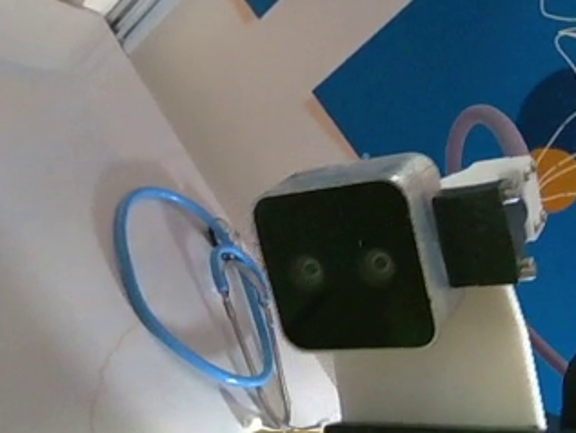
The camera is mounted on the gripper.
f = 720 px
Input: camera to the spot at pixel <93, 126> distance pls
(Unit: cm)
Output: Around 64.3 cm.
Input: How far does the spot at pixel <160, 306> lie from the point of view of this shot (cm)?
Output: Around 54.0 cm.
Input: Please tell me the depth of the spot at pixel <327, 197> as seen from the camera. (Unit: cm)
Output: Around 16.3 cm.
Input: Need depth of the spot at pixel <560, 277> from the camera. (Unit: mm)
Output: Around 662 mm.
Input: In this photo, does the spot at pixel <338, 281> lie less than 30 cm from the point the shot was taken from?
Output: Yes.
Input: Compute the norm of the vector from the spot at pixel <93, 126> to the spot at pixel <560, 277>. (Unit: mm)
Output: Around 449 mm.
